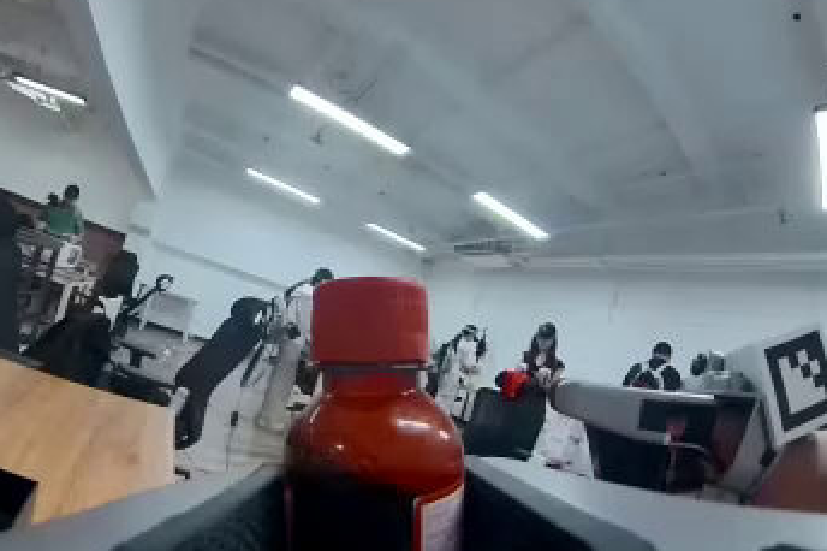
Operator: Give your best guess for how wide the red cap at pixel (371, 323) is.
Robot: 1.2 inches wide.
